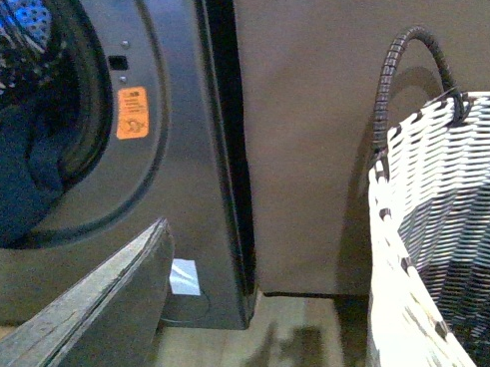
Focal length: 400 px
What forward distance along the gripper's axis separates the fingertips from the basket @ (443, 161) in cm? A rough figure will do. Format: JSON
Answer: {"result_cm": 22}
How far do I need to slide sideways to line up with the basket @ (443, 161) in cm? A rough figure will do. Format: JSON Use signs: + is left.
Answer: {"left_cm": -13}
